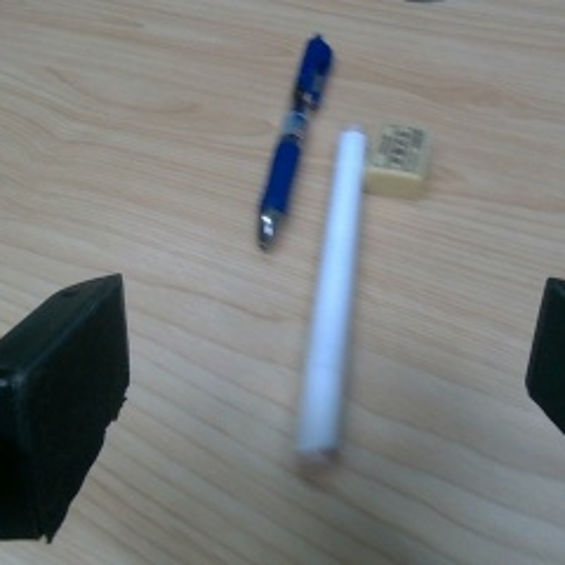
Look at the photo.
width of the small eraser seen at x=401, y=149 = 0.023 metres
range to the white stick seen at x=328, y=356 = 0.157 metres
